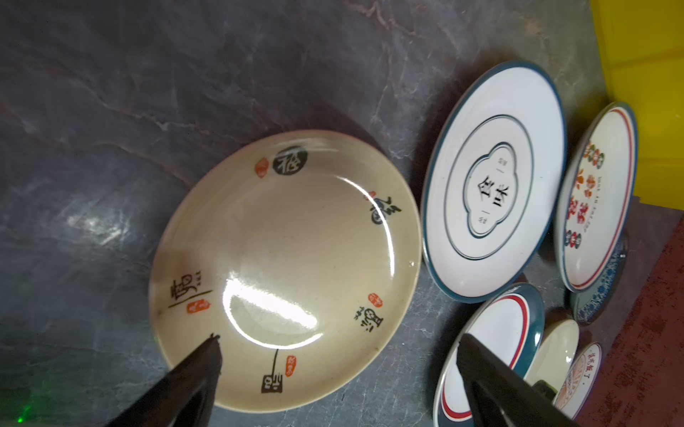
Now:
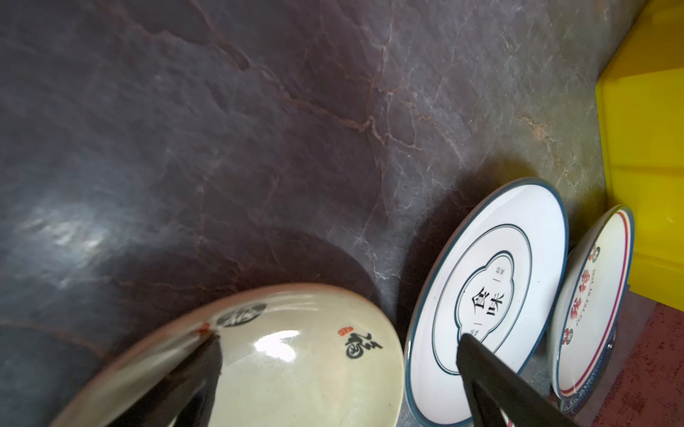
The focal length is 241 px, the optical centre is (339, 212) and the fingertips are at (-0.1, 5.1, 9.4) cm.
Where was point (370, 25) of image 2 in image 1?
out of view
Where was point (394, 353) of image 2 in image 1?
[411, 214]
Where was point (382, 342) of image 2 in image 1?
[401, 205]
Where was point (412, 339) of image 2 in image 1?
[424, 217]
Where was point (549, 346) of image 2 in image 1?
[555, 243]
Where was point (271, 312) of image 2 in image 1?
[310, 165]
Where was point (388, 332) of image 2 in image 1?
[405, 192]
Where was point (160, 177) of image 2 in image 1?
[221, 45]
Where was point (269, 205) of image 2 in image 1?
[301, 77]
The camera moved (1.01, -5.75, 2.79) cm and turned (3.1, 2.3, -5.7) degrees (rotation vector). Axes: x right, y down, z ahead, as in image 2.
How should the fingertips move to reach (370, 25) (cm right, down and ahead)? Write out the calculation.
In image 1: out of view, so can't triangulate
Depth ≈ 10.3 cm
Right of the camera ≈ 1.3 cm
Down from the camera ≈ -7.5 cm
Offset = (right, down, depth) − fingertips = (1.3, -7.5, 10.3) − (-0.1, 5.1, 9.4) = (1.4, -12.6, 0.9) cm
Between the fingers? no
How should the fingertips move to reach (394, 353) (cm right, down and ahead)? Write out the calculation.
In image 1: (411, 214)
Lens distortion: small
Without the rotation = (411, 214) rotated by (-3.1, -2.3, 5.7) degrees = (400, 234)
Parallax in y = 234 − 353 = -119 px
Pixels from centre = 234 − 212 = 22 px
Depth = (focal length × move down − pixels from centre × move ahead) ÷ parallax = (241 × (-5.75) − 22 × 2.79) ÷ (-119) = (-1385.75 − 61.38) ÷ (-119) = -1447.13 ÷ (-119) = 12.2 cm
Right of the camera ≈ 2.8 cm
Down from the camera ≈ 6.7 cm
Offset = (right, down, depth) − fingertips = (2.8, 6.7, 12.2) − (-0.1, 5.1, 9.4) = (2.9, 1.6, 2.8) cm
Between the fingers? no
